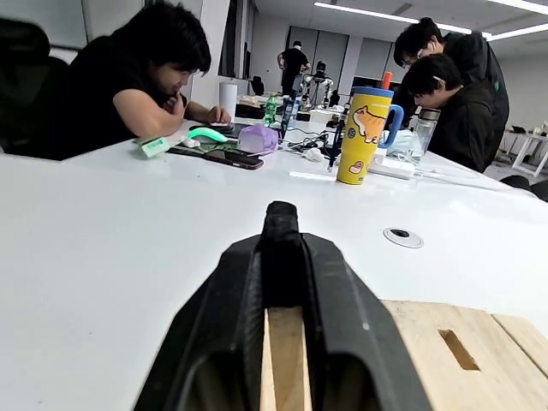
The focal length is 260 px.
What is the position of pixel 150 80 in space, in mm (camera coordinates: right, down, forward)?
(-419, -468, 843)

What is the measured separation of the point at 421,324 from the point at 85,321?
265 mm

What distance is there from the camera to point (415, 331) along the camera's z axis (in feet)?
0.628

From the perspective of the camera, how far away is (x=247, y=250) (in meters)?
0.081

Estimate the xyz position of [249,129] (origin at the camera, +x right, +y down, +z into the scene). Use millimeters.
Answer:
(-89, -282, 770)

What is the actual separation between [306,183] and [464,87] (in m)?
1.148

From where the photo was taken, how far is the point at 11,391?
0.159 metres

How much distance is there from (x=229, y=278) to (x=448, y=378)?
0.172 m

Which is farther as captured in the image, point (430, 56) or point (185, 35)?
point (430, 56)

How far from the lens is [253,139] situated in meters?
0.771

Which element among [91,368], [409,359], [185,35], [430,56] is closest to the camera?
[409,359]

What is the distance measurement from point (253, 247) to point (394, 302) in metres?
0.179

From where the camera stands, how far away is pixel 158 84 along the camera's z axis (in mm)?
859

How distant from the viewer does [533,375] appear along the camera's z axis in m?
0.166

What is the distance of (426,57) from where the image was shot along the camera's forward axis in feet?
3.915

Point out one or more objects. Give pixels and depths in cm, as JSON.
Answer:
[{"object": "wooden bar", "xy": [285, 360], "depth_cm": 9.2}]

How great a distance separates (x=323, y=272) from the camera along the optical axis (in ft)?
0.224

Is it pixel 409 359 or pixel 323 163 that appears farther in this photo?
pixel 323 163
